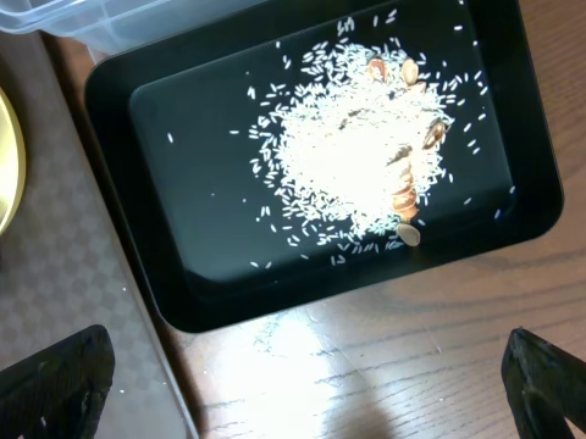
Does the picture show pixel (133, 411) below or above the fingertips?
Below
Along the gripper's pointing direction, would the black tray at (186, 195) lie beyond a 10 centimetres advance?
Yes
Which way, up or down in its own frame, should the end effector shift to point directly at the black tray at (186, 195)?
Down
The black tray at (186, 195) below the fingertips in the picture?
No
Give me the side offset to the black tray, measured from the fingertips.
Left 8.8 centimetres
